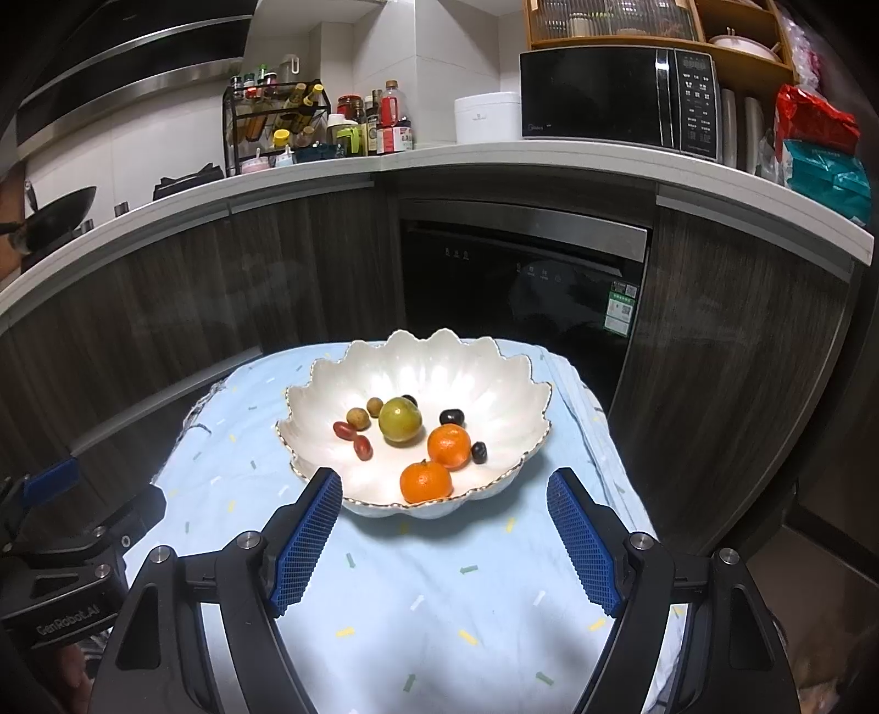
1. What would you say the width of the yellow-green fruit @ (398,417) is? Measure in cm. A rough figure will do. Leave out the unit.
5
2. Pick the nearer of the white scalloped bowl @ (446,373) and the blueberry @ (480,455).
blueberry
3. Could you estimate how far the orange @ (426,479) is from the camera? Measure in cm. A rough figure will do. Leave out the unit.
28
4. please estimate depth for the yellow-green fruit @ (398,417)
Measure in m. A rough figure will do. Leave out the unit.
0.35
